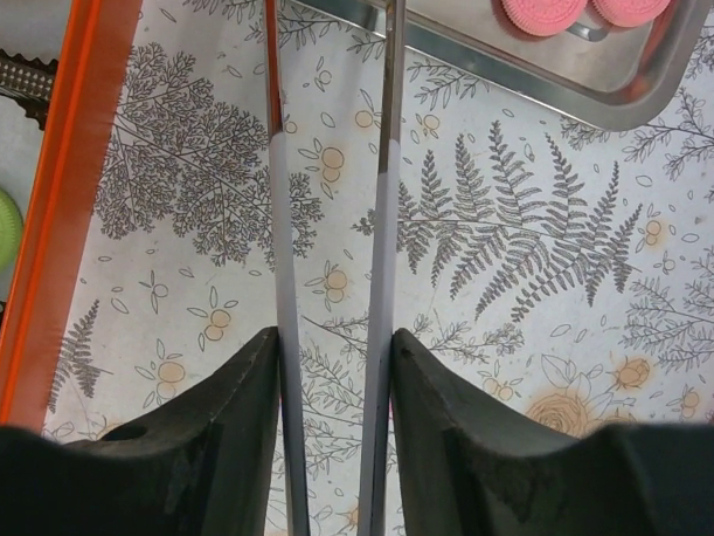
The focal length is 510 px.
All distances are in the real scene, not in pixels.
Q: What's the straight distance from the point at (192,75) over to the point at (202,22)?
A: 24 mm
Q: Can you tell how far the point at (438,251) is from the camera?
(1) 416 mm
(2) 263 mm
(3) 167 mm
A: 2
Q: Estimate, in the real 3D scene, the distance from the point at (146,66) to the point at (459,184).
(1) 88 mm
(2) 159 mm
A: 2
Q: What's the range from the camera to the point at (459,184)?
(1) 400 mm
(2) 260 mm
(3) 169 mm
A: 2
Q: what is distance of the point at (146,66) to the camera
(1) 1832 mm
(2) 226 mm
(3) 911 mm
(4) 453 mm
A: 2
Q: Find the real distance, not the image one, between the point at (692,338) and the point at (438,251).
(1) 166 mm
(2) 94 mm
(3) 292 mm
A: 1
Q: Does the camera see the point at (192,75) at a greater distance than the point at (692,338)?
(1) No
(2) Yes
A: 1
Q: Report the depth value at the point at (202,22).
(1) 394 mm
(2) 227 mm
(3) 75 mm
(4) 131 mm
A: 2
